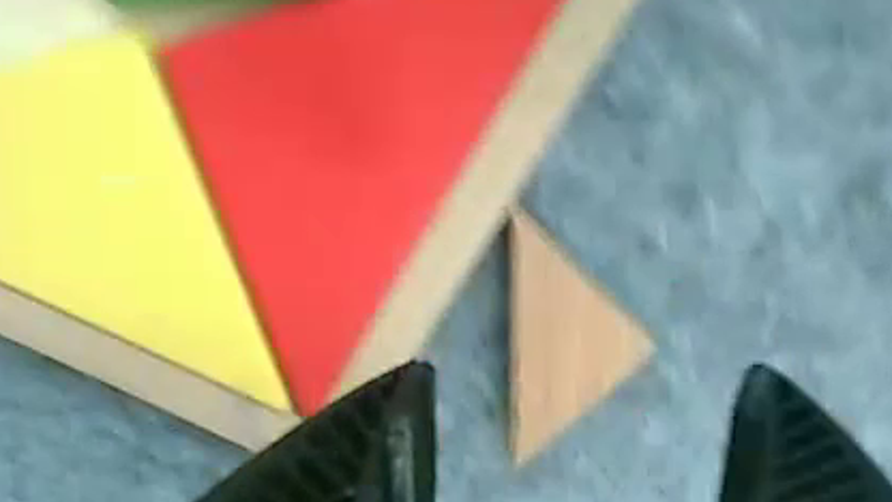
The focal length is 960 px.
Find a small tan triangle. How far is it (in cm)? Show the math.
Pixel: (562, 335)
Opposite edges: (510, 337), (649, 336)
Size in the image = √((649 − 510)² + (337 − 336)²) = 139 px
Real size ≈ 2.4 cm
Depth = focal length × real size / size in the image = 960 × 2.4 / 139 = 16.6 cm
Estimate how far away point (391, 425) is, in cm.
10.9
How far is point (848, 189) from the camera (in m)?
0.161
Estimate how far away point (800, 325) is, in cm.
16.9
